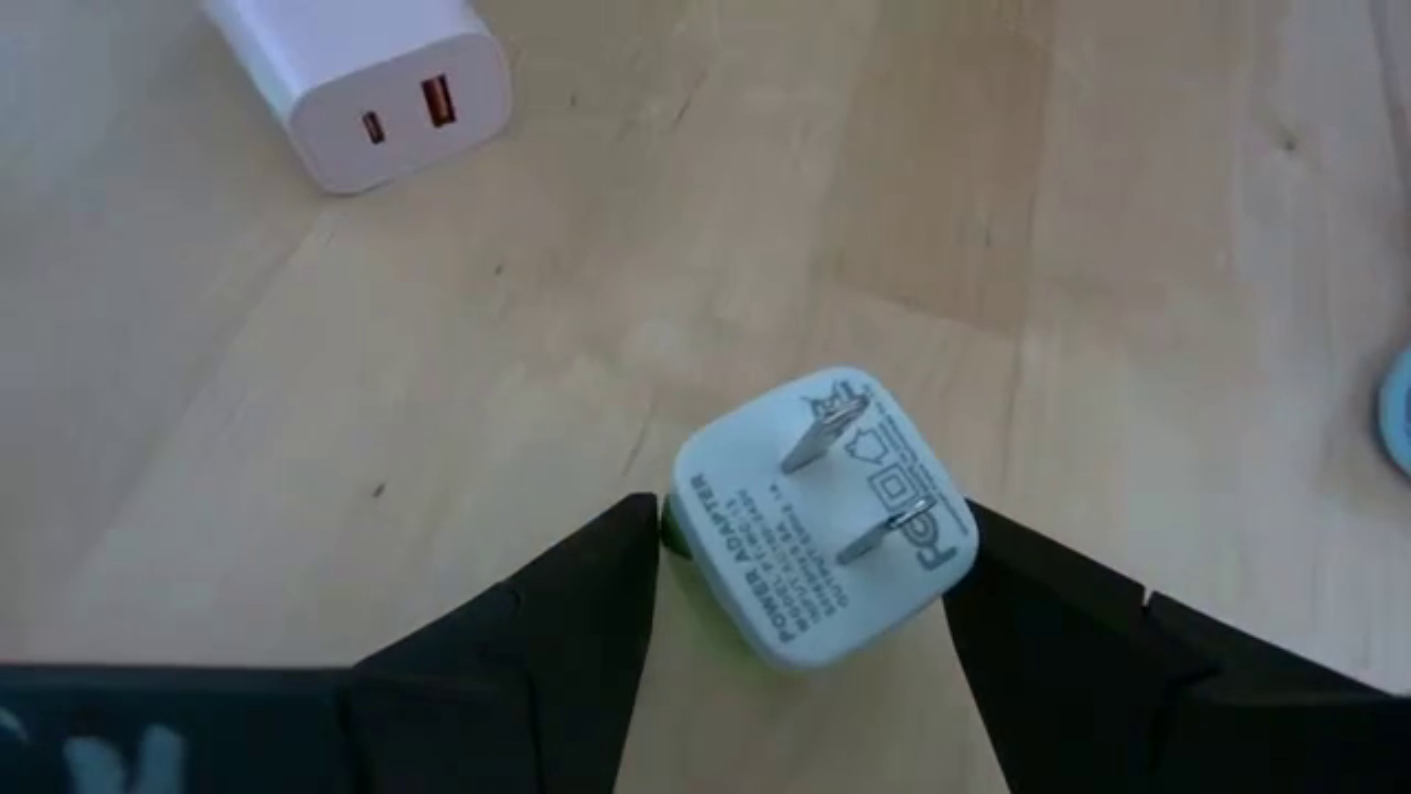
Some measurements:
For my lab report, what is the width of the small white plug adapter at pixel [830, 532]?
~3.3 cm
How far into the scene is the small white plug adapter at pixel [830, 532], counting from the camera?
~8.6 cm
